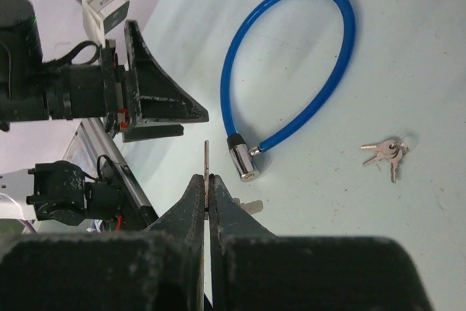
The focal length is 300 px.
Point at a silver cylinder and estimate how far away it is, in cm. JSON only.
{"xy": [248, 171], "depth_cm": 34.4}
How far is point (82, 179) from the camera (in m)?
0.470
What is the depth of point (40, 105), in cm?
28.1
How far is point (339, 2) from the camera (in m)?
0.325
